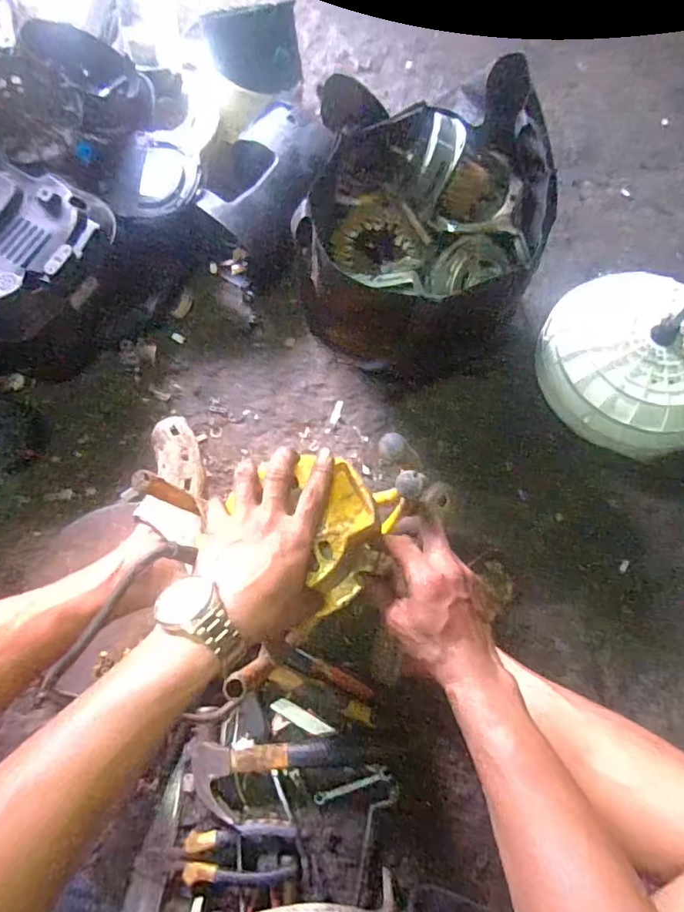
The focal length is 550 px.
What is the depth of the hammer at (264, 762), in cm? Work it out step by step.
Edge pixels: (190, 763), (377, 756)
Real span parallel to the image plane ≈ 23.1 cm
Span in pixels = √((377 - 190)² + (763 - 756)²) = 187 px
Distance from the camera = focal length · real span / span in pixels = 550 · 23.1 / 187 = 67.9 cm
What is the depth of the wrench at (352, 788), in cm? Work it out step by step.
Edge pixels: (313, 800), (391, 774)
Real span parallel to the image plane ≈ 10.2 cm
Span in pixels = √((391 - 313)² + (800 - 774)²) = 82 px
Distance from the camera = focal length · real span / span in pixels = 550 · 10.2 / 82 = 68.4 cm
